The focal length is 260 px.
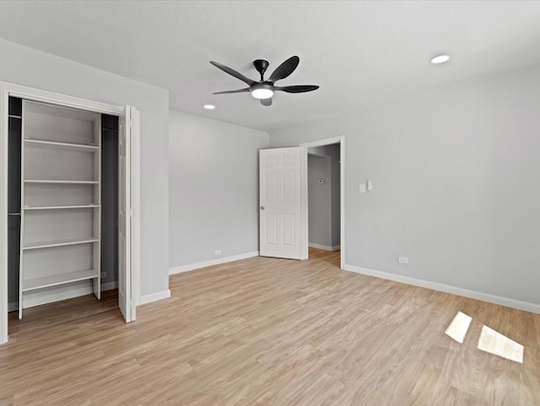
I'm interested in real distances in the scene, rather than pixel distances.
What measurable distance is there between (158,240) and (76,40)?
7.08 ft

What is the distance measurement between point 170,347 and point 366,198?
3.36 meters

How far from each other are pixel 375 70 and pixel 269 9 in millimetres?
1544

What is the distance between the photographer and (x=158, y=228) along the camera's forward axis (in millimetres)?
3362

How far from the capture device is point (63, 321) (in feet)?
8.99

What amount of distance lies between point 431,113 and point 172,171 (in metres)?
3.93

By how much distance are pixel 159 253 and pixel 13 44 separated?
2.43 m

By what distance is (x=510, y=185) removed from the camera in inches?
114

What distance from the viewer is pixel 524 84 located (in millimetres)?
2814

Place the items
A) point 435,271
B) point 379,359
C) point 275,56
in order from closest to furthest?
point 379,359
point 275,56
point 435,271

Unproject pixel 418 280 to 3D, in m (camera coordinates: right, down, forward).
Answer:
(2.08, 1.07, 3.63)

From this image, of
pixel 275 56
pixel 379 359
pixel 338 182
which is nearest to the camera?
pixel 379 359

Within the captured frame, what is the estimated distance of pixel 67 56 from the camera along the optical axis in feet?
8.70

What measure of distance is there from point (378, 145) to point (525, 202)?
189 cm

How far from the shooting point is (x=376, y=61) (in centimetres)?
274

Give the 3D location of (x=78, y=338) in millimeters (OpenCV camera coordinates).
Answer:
(-1712, 1206, 2414)

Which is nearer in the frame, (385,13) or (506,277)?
(385,13)

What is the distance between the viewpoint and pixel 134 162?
2.72m

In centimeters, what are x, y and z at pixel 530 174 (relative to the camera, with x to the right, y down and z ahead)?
(282, -31, 278)

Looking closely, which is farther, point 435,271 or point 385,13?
point 435,271

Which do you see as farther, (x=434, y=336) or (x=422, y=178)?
(x=422, y=178)

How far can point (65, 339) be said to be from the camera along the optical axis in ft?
7.83

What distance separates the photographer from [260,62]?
2660 millimetres
